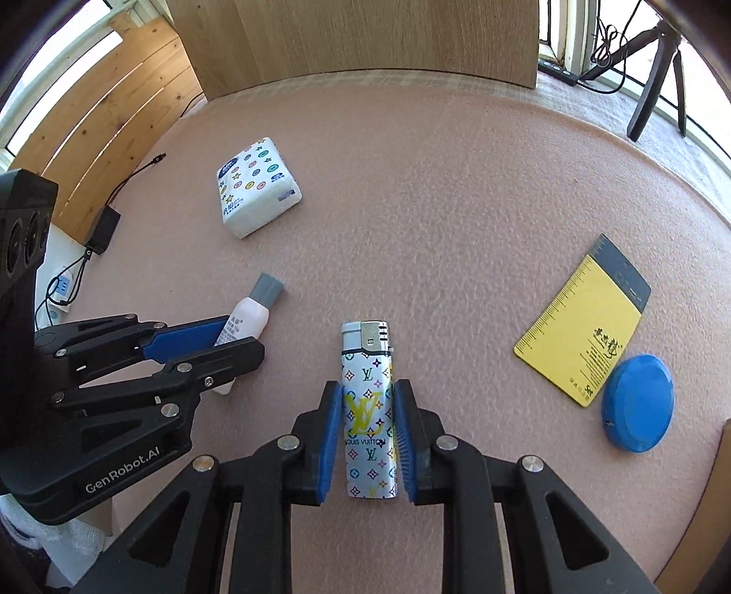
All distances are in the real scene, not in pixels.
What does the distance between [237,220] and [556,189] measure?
20.6cm

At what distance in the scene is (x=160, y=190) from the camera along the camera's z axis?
0.263m

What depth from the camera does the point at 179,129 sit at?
0.339 m

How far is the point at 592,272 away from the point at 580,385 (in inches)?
2.44

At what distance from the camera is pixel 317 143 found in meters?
0.200

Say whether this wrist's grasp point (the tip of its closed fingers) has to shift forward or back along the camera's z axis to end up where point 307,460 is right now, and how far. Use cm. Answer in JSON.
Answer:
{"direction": "back", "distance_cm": 5.6}

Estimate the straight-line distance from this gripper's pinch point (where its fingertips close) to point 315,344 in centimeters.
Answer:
3.8

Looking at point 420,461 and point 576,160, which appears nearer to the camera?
point 420,461

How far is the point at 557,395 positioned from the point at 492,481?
0.068 meters

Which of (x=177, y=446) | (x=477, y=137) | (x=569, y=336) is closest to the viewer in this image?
(x=177, y=446)

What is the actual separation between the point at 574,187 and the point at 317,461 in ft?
0.675

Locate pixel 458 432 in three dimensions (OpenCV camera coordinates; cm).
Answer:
(4.1, 5.1, 11.3)

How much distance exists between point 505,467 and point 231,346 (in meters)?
0.123

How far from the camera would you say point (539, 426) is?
0.104 meters

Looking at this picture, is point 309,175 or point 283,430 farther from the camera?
point 309,175

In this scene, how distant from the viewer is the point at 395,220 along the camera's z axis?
0.508ft

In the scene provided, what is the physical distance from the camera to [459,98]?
18.3 centimetres

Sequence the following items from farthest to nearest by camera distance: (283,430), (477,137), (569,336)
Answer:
(477,137) > (283,430) > (569,336)

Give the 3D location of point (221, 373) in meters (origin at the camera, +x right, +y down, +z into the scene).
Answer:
(-0.065, 0.025, 0.114)

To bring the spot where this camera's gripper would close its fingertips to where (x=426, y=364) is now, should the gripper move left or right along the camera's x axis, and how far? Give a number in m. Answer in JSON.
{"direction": "right", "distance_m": 0.026}

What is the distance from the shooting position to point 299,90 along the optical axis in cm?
25.6

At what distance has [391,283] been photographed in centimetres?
14.3

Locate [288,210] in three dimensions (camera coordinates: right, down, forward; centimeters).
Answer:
(-5.4, -7.4, 18.0)

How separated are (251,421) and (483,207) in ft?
0.583

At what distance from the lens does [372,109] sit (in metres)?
0.201

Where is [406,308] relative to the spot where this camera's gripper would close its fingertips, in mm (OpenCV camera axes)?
(18, -41, 8)

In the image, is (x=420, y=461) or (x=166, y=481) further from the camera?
(x=166, y=481)
